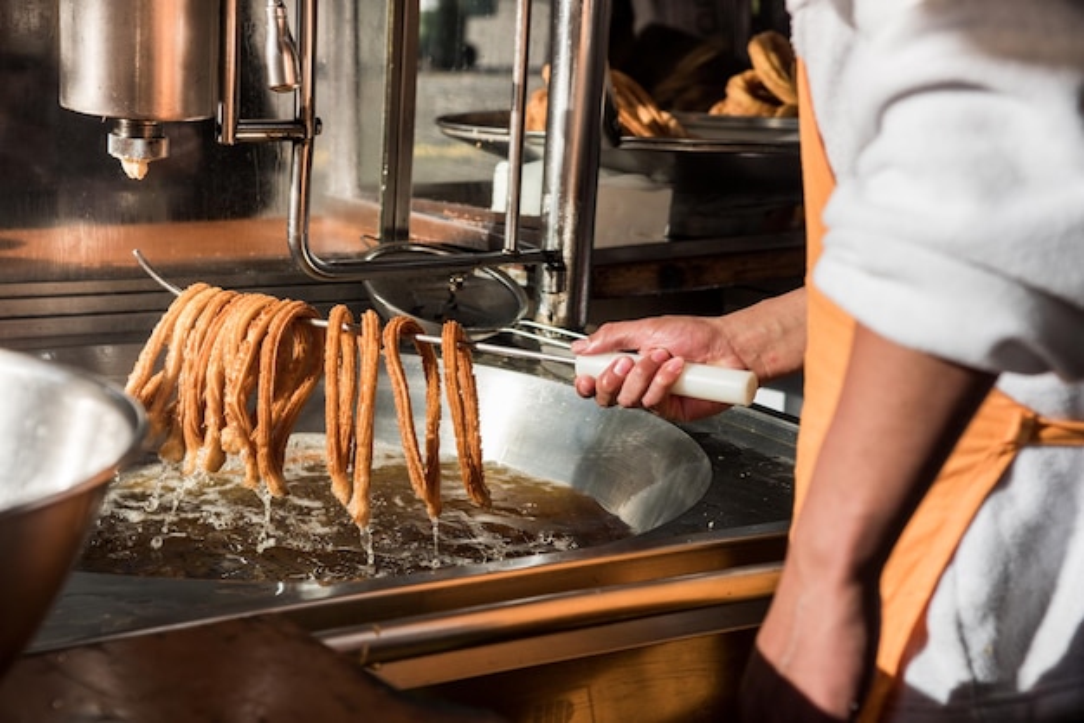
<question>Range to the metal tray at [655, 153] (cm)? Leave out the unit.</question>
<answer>309.0</answer>
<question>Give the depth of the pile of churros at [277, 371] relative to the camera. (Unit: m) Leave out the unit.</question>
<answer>2.202</answer>
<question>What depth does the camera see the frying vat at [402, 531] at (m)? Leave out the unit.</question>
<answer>2.189</answer>
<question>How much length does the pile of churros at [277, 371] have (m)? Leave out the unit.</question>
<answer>0.333</answer>
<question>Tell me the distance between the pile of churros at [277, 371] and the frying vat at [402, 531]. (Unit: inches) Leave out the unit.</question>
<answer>7.7</answer>
